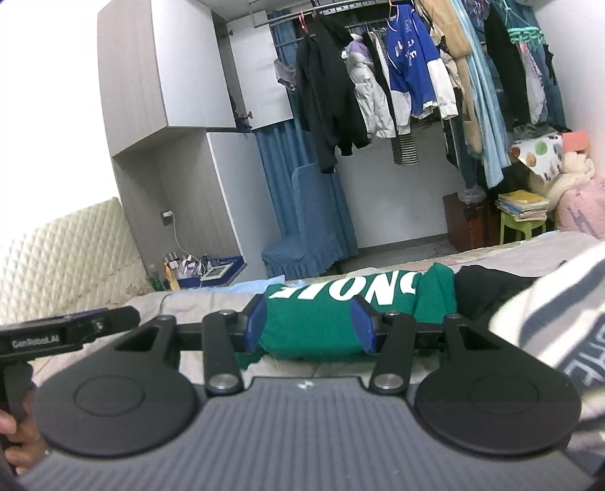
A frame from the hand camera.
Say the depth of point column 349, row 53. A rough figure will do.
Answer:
1.4 meters
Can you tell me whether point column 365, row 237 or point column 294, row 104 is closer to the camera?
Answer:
point column 294, row 104
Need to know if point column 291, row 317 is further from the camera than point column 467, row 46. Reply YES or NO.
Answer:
NO
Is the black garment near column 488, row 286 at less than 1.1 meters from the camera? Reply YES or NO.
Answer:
YES
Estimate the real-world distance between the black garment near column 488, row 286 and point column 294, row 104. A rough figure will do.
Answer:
2.1 meters
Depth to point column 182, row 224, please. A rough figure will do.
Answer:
1.8 meters
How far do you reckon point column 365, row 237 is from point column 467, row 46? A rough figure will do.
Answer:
1.8 meters
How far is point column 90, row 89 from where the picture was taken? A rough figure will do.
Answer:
1.2 meters
